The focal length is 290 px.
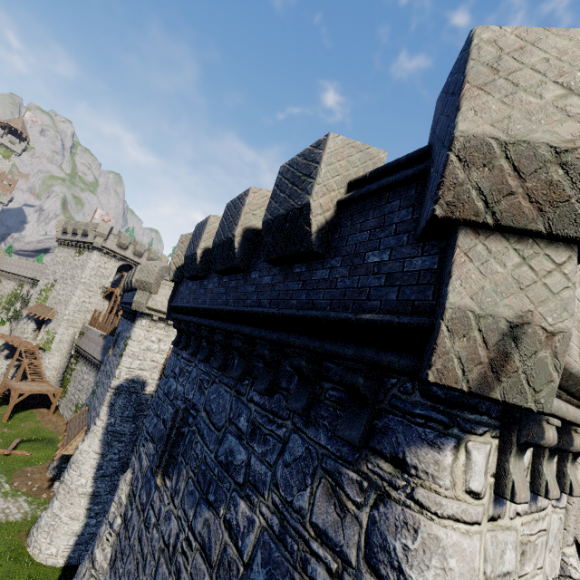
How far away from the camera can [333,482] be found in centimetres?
329

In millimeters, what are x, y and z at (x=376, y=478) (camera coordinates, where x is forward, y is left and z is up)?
(2930, -874, -1900)

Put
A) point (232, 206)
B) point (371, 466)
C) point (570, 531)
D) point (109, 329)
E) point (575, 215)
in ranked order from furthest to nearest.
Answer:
point (109, 329) → point (232, 206) → point (570, 531) → point (371, 466) → point (575, 215)

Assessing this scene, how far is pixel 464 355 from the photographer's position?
227 cm

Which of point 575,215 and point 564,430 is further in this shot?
point 564,430

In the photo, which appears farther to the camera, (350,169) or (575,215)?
(350,169)

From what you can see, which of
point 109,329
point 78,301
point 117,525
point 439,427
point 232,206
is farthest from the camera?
point 78,301

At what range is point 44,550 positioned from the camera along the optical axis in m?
15.5

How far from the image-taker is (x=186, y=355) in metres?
8.79

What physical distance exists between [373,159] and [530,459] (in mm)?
4528

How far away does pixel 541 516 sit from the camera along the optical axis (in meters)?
3.53

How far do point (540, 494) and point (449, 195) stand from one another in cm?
350

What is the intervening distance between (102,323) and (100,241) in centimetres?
1079

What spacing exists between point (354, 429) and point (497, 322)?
1785 millimetres

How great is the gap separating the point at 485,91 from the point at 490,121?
310mm

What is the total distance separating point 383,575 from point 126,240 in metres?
45.7

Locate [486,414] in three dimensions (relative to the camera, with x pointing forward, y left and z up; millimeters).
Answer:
(2746, -1858, -1180)

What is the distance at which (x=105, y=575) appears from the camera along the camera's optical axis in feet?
25.3

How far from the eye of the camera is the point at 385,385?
10.5 feet

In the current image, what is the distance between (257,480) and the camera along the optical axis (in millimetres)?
4312

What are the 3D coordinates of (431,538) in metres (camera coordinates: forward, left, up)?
(2.47, -1.21, -2.12)

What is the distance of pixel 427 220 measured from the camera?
2.56 meters

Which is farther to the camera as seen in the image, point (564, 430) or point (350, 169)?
point (350, 169)
